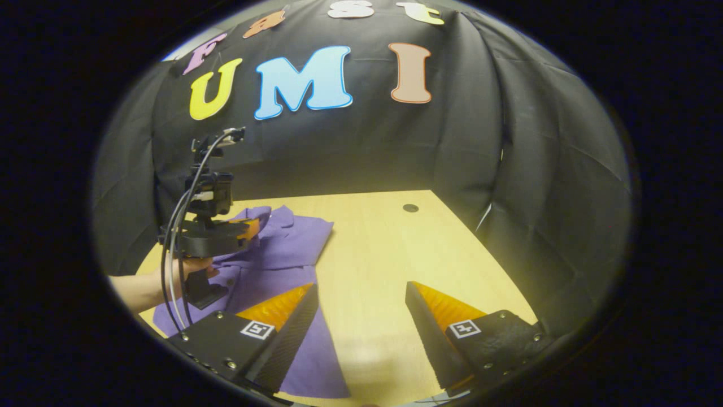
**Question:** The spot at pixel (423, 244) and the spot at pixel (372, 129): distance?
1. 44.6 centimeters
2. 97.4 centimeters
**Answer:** 1

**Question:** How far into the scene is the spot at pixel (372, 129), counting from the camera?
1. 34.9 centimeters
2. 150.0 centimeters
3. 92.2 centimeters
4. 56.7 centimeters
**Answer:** 4

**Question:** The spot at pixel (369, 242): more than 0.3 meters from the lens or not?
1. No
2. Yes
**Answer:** 2

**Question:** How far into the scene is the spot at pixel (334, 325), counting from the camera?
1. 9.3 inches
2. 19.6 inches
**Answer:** 1

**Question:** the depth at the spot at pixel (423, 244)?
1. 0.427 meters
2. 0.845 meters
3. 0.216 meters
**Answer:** 1

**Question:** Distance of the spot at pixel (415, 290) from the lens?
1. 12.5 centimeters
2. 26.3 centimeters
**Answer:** 1

